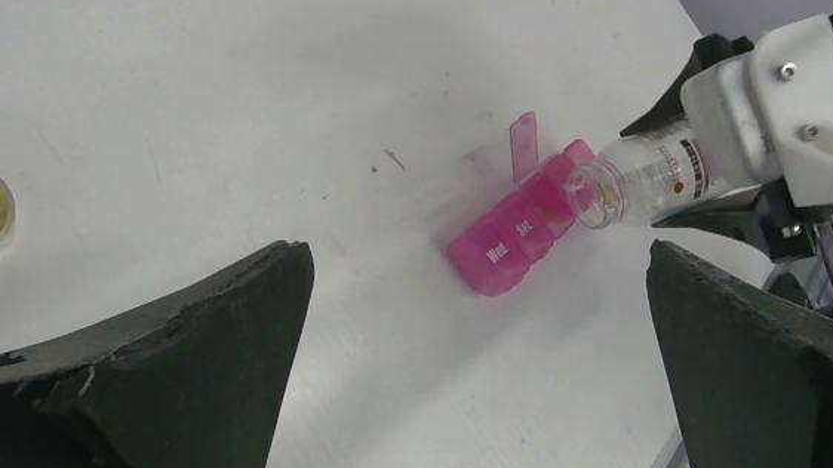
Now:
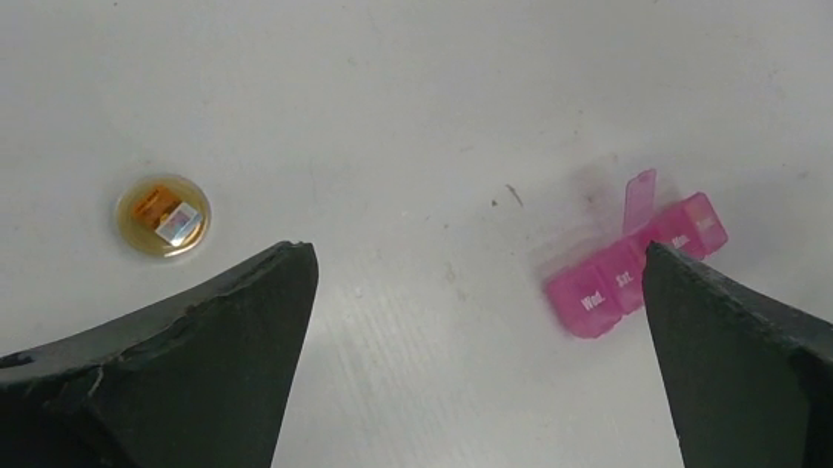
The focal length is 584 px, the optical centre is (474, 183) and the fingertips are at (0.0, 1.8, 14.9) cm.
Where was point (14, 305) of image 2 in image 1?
out of view
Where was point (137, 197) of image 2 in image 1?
out of view
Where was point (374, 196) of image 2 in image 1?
[234, 172]
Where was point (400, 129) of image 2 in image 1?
[254, 99]
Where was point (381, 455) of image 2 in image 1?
out of view
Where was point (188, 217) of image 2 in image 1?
out of view
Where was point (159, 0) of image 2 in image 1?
out of view
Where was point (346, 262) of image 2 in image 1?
[210, 248]
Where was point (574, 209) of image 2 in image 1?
[459, 167]
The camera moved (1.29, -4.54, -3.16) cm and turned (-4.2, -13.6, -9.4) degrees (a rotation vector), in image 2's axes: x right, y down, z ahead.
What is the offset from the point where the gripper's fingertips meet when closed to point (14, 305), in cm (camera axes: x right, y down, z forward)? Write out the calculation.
Same point in image 1: out of view, so can't triangulate
Depth by eye ~ 23.4 cm
Right of the camera ~ -18.8 cm
Down from the camera ~ 5.0 cm
From the fingertips = (right, down, depth) - fingertips = (-18.8, 5.0, 23.4) - (0.0, 1.8, 14.9) = (-18.8, 3.2, 8.5) cm
Between the fingers? no
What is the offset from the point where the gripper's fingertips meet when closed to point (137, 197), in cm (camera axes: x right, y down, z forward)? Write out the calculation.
Same point in image 1: out of view, so can't triangulate
Depth by eye ~ 25.5 cm
Right of the camera ~ -14.9 cm
Down from the camera ~ 0.6 cm
From the fingertips = (right, down, depth) - fingertips = (-14.9, 0.6, 25.5) - (0.0, 1.8, 14.9) = (-14.9, -1.2, 10.6) cm
Between the fingers? no
